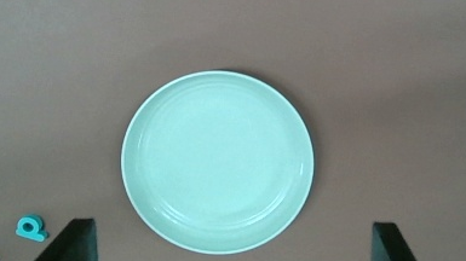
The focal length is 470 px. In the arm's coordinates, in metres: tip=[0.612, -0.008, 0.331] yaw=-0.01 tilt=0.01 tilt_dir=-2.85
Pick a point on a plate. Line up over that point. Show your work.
Plate: pixel (219, 160)
Going straight down, the gripper lands at: (260, 83)
Gap right in the image ≈ -0.046 m
Gap up in the image ≈ -0.085 m
Image right, in the arm's axes = (cos(yaw), sin(yaw)) = (cos(-0.01), sin(-0.01)) = (1.000, -0.010)
Image up, in the arm's axes = (-sin(yaw), cos(yaw)) = (0.010, 1.000)
Move = gap right × image right + gap up × image up = -0.046 × (1.000, -0.010) + (-0.085) × (0.010, 1.000) = (-0.047, -0.085) m
Target = tip + move = (0.612, -0.008) + (-0.047, -0.085) = (0.565, -0.093) m
Distance to move = √((-0.047)² + (-0.085)²) = 0.097 m
Lined up to begin with (within 0.02 m)? 0.097 ≥ 0.02, so no
